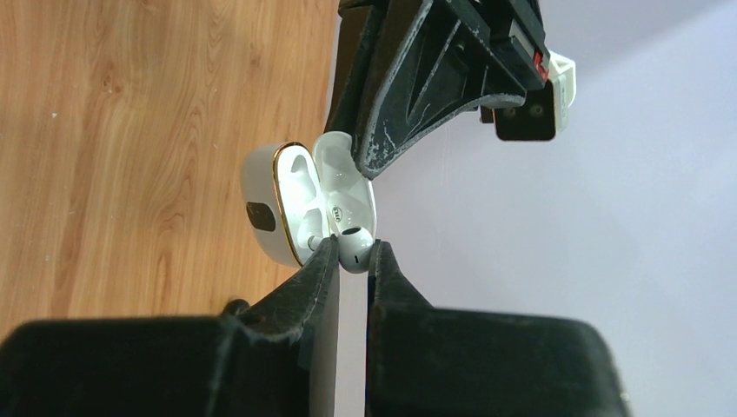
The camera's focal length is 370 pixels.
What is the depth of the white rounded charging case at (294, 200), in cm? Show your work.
Actual size ≈ 4.9 cm
Endpoints: (249, 218), (361, 175)
Apparent size = √((361 - 249)² + (218 - 175)²) = 120 px
Depth = focal length × actual size / apparent size = 370 × 4.9 / 120 = 15.1 cm
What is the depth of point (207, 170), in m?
0.42
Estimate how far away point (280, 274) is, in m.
0.60
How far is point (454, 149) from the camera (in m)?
0.66
